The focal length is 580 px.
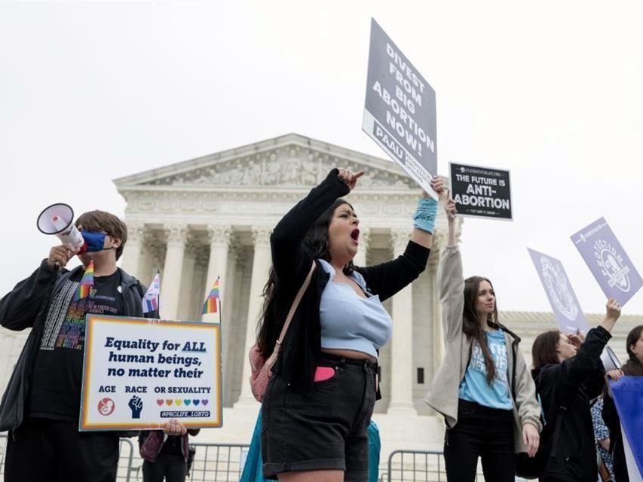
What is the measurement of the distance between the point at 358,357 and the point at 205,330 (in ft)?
6.15

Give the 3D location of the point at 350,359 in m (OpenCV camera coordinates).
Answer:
(0.15, 0.61, 2.98)

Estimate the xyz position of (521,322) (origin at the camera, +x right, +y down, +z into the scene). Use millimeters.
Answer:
(13200, 5402, 38484)

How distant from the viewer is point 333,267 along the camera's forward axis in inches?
132

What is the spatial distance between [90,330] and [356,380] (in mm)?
1889

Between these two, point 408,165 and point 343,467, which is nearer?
point 343,467

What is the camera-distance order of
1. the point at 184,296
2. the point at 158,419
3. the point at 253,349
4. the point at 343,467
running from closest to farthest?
the point at 343,467
the point at 253,349
the point at 158,419
the point at 184,296

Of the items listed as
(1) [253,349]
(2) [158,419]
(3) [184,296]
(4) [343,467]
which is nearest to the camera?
(4) [343,467]

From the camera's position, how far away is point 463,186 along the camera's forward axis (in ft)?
19.6

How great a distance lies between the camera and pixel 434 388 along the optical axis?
4.86 m

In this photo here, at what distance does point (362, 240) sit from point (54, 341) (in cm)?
2828

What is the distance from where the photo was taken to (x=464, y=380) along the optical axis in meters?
4.92

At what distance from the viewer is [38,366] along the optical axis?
12.1ft

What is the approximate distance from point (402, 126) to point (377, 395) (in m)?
2.59

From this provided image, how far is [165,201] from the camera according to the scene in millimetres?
33232

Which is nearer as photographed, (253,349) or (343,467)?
(343,467)

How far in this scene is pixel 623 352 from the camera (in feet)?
120

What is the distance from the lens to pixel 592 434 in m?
5.23

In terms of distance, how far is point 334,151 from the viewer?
33.6m

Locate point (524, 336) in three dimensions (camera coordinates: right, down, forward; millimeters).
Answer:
(13247, 6227, 38046)

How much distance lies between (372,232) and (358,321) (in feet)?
97.4

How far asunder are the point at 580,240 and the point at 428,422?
2227 centimetres

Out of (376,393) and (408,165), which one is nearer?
(376,393)
